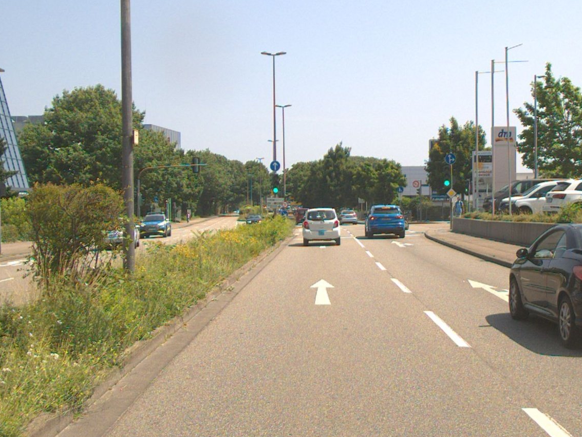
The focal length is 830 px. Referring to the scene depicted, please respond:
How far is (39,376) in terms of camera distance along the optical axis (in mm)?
5271

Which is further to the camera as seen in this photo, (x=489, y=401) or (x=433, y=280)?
(x=433, y=280)

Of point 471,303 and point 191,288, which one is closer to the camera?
point 191,288

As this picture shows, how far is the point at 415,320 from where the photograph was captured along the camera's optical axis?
37.7 feet

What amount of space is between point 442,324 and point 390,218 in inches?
1165

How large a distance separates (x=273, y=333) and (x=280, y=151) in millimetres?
38754

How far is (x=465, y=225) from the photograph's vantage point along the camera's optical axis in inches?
1637

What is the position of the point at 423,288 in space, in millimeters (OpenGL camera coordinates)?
(2578, -1298, -16016)

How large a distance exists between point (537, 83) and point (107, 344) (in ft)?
158

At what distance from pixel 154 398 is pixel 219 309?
611 centimetres

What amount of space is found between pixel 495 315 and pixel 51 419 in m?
8.27

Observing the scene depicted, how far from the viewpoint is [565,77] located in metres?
52.2

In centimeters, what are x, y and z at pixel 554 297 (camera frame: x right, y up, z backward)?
(324, -92, -1006)

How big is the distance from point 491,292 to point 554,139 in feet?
129

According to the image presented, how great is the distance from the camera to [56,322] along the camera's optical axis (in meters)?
7.69

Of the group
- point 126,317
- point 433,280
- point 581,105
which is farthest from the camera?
point 581,105

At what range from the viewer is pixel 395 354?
29.2 ft

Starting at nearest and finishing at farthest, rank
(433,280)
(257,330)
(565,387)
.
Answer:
(565,387), (257,330), (433,280)

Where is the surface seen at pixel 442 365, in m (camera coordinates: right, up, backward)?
(1.51, -1.40, -8.22)

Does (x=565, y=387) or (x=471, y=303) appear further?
(x=471, y=303)

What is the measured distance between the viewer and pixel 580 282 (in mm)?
8746

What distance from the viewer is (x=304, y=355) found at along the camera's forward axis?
8.85 m

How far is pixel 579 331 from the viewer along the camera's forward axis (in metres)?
9.02
